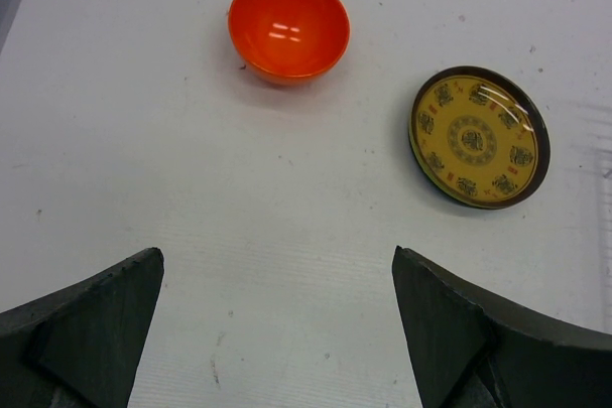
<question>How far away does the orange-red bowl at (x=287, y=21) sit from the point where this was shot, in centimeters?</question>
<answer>38.8 cm</answer>
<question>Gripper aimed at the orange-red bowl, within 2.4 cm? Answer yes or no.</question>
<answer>no</answer>
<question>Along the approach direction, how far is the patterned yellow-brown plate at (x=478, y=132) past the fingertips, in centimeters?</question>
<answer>24.6 cm</answer>
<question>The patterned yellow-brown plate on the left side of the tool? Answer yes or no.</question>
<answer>no</answer>
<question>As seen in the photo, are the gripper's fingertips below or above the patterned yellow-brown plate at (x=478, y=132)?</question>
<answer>below</answer>
